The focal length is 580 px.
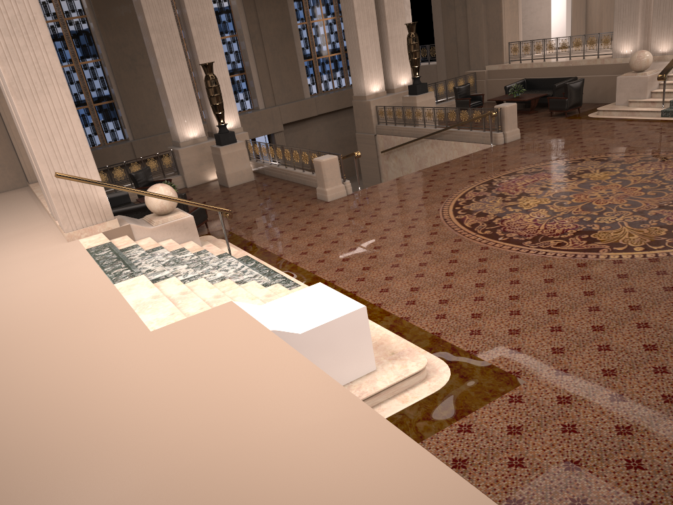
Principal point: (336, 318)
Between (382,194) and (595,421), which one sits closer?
(595,421)

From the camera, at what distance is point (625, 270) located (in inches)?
262

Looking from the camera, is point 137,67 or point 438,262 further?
point 137,67

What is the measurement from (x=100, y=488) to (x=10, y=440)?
3.38 feet

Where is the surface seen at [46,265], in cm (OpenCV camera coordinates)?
(-366, -68, 733)

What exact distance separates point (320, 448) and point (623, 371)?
10.2 feet

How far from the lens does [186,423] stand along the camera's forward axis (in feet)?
12.0

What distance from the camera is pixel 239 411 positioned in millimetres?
3671

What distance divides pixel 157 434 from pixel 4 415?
1.36 m

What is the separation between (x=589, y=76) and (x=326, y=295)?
46.0 ft

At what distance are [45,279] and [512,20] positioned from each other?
16923 millimetres

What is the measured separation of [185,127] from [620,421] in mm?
13214

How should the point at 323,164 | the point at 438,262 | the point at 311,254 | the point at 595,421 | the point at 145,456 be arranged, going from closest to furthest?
the point at 145,456 → the point at 595,421 → the point at 438,262 → the point at 311,254 → the point at 323,164

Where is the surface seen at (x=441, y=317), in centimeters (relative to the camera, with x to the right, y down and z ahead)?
(116, -1, 638)

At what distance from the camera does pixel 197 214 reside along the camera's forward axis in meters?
10.8

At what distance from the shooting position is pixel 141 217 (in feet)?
36.8

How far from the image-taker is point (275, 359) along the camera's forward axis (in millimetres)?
4190

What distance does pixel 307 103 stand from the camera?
905 inches

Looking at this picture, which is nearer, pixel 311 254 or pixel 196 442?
pixel 196 442

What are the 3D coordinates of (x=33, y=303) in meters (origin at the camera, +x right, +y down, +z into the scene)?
(-3.21, -0.16, 6.13)

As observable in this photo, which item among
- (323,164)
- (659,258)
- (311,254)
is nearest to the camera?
(659,258)

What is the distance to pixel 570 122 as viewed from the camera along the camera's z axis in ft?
46.7

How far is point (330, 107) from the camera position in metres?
23.6
